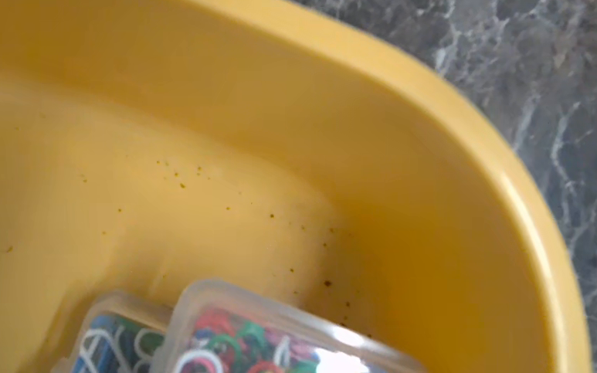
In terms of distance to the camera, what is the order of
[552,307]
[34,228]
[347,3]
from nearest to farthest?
[552,307], [34,228], [347,3]

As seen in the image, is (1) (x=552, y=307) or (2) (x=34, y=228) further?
(2) (x=34, y=228)

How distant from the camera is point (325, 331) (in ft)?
0.30

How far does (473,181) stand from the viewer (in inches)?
3.42

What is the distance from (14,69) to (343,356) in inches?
4.01

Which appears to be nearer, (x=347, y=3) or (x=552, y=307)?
(x=552, y=307)

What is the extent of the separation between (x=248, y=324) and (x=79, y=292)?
61 millimetres

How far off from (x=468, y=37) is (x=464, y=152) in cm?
8.5

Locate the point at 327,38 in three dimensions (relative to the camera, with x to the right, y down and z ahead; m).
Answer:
(0.004, -0.021, 0.081)

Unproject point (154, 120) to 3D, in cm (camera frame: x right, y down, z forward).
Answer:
(-3.8, -1.6, 13.2)

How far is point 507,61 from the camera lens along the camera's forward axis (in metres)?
0.16

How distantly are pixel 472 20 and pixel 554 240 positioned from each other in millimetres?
92

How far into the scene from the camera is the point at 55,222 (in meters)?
0.13

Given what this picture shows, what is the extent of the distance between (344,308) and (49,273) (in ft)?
0.25

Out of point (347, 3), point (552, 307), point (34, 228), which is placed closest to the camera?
point (552, 307)

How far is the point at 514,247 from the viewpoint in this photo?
0.09 metres

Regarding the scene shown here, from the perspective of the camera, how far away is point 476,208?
9.0 centimetres

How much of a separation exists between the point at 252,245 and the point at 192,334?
50 millimetres

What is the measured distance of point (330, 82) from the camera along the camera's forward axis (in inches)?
3.43

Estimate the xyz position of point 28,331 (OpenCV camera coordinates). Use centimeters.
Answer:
(-6.9, 3.5, 12.3)

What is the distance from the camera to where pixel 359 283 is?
13.9 centimetres

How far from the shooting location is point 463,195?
91mm
